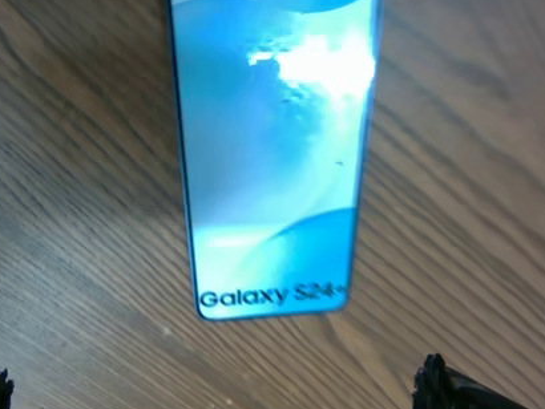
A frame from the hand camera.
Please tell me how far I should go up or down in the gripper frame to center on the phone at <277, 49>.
6.3 cm up
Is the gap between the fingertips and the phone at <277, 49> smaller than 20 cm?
yes
